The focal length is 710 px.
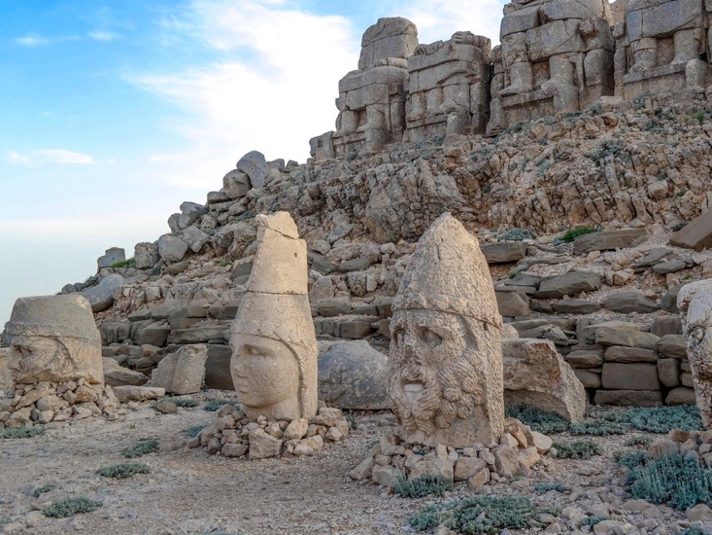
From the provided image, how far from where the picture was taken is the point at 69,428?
319 inches

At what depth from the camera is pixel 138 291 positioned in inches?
681

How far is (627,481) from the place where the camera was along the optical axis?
4.58 metres

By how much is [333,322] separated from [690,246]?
591 centimetres

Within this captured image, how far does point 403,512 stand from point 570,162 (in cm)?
1218

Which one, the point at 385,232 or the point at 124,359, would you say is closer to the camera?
the point at 124,359

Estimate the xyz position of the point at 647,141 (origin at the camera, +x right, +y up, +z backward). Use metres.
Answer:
(6.11, 2.64, -14.54)

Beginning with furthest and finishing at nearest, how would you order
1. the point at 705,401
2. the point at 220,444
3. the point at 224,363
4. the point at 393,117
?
the point at 393,117 > the point at 224,363 > the point at 220,444 > the point at 705,401

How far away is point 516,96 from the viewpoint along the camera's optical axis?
18306mm

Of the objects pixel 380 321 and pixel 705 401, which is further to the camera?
pixel 380 321

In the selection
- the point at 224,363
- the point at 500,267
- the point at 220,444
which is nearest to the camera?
the point at 220,444

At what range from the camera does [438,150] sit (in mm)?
18048

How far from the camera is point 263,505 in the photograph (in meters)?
4.98

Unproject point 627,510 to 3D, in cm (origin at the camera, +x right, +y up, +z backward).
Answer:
(161, -143, -414)

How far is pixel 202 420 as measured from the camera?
826cm

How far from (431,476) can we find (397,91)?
18346 mm

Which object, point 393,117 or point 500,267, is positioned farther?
point 393,117

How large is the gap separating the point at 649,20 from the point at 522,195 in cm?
530

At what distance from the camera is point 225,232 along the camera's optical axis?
20471 millimetres

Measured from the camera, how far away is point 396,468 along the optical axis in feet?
16.8

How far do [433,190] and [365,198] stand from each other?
7.91ft

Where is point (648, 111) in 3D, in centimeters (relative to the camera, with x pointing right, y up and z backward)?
(656, 350, -1554)

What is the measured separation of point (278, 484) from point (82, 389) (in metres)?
4.17
